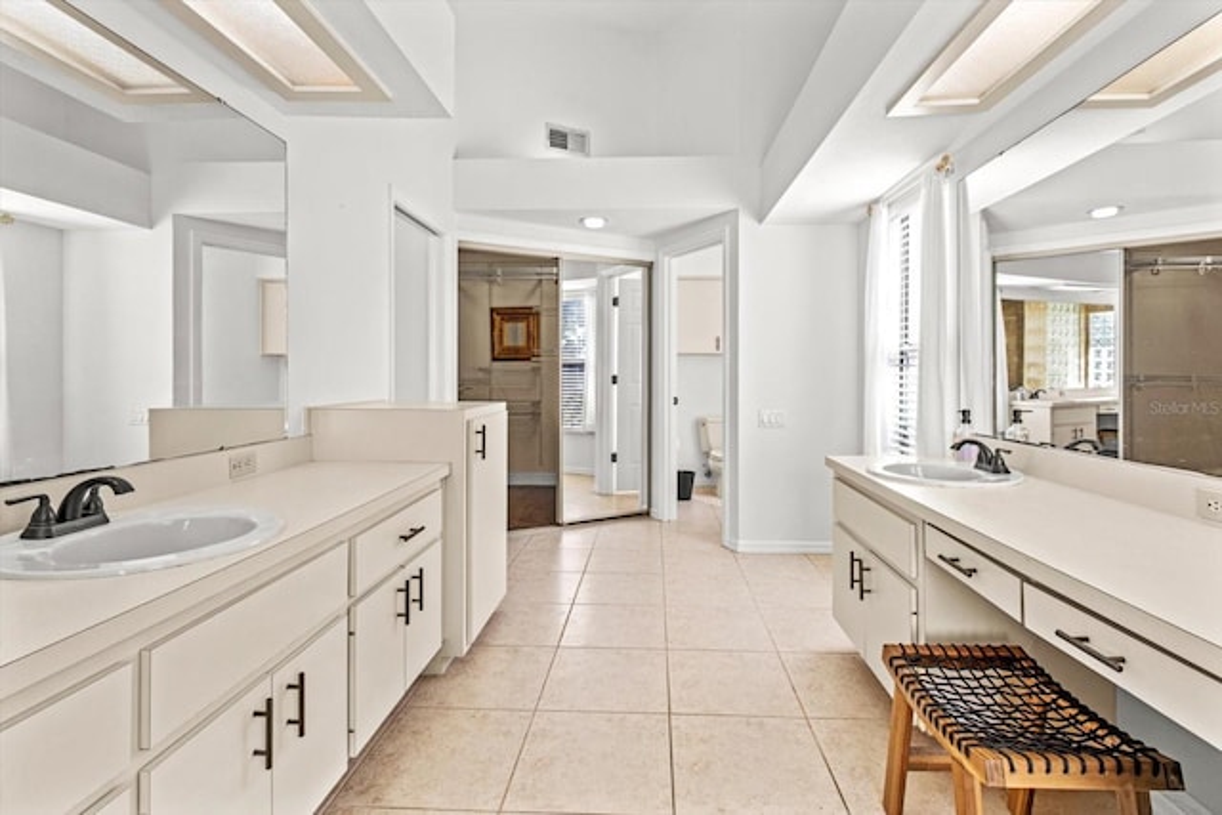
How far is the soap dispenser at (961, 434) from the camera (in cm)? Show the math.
Opposite edges: (960, 408), (968, 464)
True size ≈ 25.0 cm
Size in pixels = √((968 − 960)² + (464 − 408)²) = 57 px
Focal length ≈ 640 px
Depth = focal length × true size / size in pixels = 640 × 25.0 / 57 = 280.7 cm
